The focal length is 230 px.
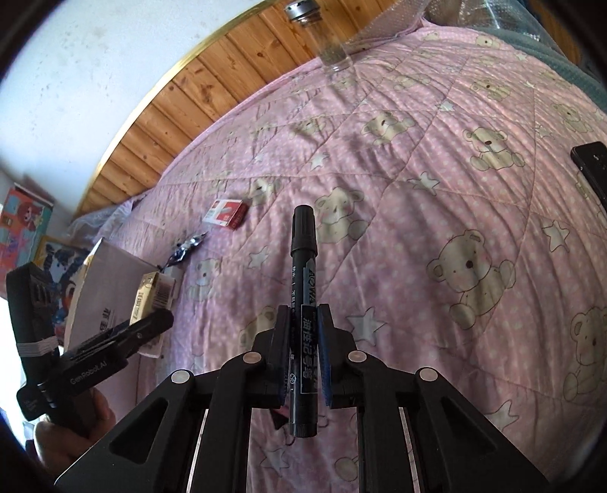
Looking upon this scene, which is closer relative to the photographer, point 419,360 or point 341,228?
point 419,360

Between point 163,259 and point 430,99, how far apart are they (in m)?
0.470

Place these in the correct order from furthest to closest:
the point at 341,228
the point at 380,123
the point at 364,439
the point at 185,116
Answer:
the point at 185,116
the point at 380,123
the point at 341,228
the point at 364,439

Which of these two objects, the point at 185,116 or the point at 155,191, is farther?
the point at 155,191

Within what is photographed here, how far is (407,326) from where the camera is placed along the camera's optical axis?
12.9 cm

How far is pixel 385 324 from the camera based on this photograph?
14.0cm

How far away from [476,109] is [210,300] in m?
0.368

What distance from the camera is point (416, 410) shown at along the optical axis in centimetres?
5.7

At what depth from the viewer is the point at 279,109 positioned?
0.399m

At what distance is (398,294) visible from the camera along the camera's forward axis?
0.142m

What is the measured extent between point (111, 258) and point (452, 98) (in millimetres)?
517

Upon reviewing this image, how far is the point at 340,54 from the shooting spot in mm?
355

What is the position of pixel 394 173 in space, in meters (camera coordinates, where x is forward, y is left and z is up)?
(0.189, -0.084, 0.070)

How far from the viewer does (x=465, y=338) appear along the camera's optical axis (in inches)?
4.16

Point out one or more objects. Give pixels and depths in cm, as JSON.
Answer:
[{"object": "black marker", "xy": [303, 303], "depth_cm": 11.6}]

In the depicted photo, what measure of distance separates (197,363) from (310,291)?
17.4 centimetres

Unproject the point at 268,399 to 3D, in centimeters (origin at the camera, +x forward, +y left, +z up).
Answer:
(6.5, 1.0, -4.8)

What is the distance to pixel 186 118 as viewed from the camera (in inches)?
20.49
